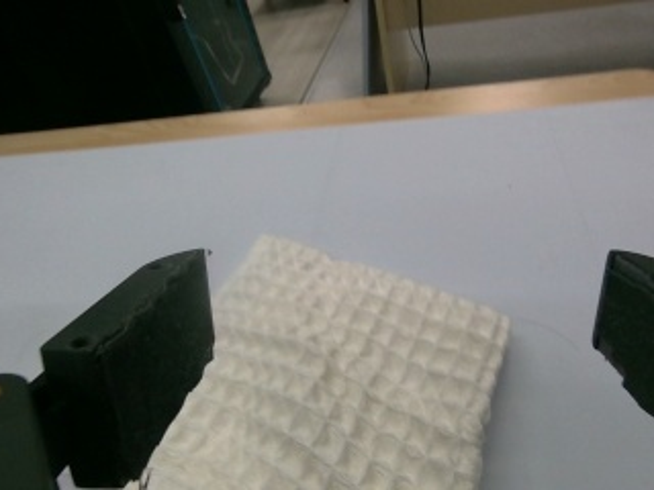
depth at the spot at 66,286: 32 cm
lens-to-cloth located at 344,376 distance: 21 cm
camera-to-spot at 563,50 distance: 177 cm
sensor-to-spot at 240,84 distance: 180 cm
measured depth of the spot at 370,456: 18 cm
camera depth of the spot at 642,450: 16 cm
